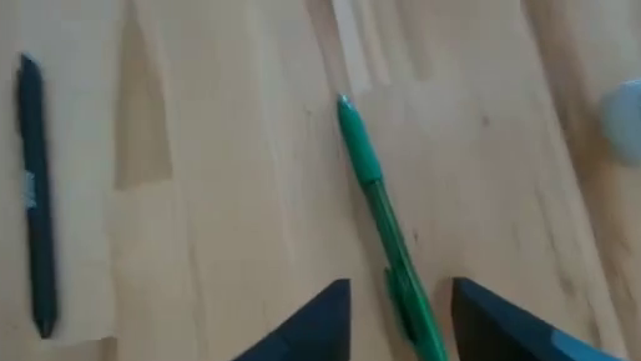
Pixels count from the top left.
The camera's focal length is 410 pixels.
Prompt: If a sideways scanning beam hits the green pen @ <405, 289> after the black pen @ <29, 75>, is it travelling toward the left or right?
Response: right

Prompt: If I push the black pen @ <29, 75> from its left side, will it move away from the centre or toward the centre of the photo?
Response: toward the centre

